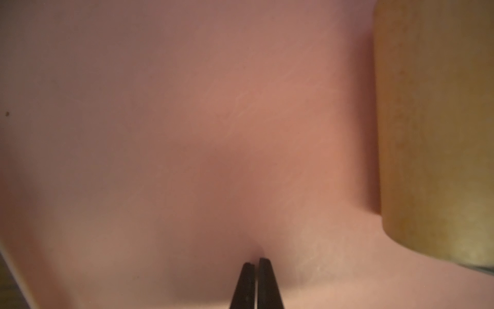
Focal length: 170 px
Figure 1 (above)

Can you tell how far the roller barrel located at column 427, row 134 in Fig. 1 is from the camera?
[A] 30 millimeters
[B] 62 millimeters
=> [B] 62 millimeters
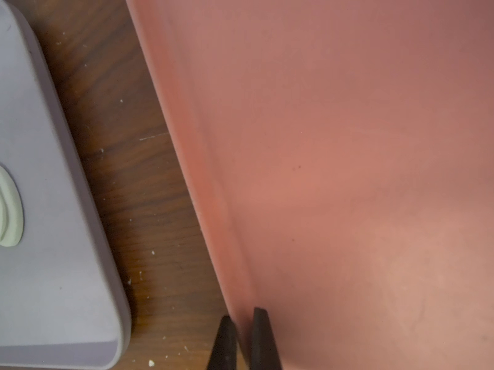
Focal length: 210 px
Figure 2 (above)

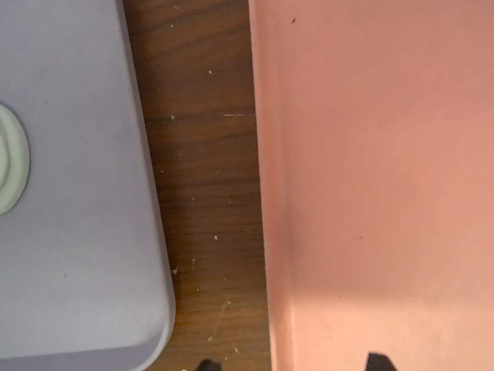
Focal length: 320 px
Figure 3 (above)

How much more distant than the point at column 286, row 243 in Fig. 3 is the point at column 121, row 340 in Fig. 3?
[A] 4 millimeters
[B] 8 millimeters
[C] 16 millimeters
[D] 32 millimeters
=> [D] 32 millimeters
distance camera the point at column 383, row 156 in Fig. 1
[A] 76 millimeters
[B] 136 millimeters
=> [A] 76 millimeters
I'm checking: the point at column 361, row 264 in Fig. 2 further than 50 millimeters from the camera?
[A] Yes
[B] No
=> [A] Yes
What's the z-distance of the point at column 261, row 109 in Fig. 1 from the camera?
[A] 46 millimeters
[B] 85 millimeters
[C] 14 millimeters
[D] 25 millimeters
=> [B] 85 millimeters
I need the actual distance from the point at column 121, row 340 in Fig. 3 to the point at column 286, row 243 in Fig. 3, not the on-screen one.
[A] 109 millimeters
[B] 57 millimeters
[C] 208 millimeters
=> [A] 109 millimeters
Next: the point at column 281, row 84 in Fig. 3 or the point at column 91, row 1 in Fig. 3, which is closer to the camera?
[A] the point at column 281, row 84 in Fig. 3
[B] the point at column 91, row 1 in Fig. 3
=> [A] the point at column 281, row 84 in Fig. 3
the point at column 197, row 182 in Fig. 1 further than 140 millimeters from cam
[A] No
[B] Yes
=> [A] No
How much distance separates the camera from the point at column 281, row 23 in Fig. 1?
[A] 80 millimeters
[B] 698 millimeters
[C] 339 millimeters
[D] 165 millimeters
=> [A] 80 millimeters
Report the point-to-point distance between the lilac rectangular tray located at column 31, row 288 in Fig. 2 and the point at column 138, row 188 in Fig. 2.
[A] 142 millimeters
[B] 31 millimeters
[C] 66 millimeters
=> [A] 142 millimeters
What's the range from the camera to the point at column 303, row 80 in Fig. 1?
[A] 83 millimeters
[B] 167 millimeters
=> [A] 83 millimeters
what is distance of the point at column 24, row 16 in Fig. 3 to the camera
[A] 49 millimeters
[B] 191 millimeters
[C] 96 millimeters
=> [B] 191 millimeters
